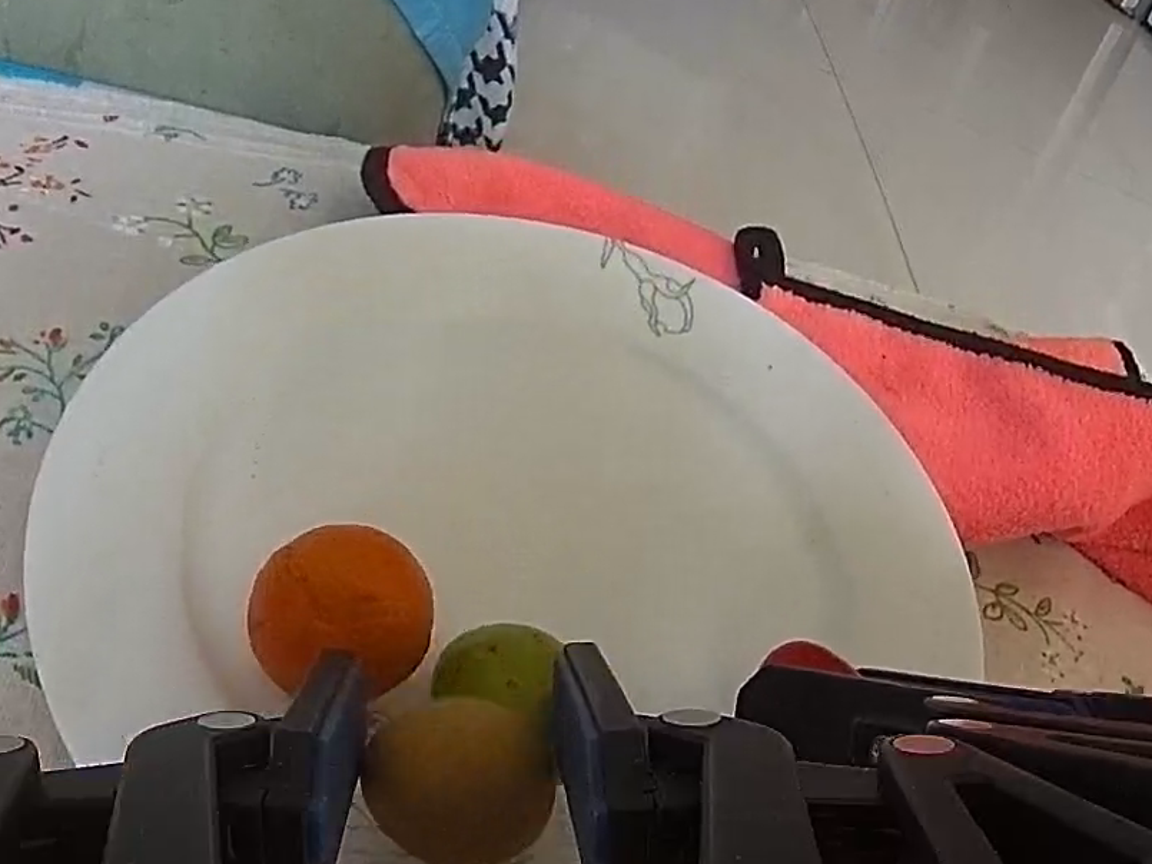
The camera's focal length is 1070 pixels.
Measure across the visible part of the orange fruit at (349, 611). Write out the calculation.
True span ≈ 3.5 cm
Endpoints: (245, 611), (434, 611)
Apparent span = 434 - 245 = 189 px
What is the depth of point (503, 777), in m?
0.139
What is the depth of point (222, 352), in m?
0.248
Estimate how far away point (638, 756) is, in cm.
10.7
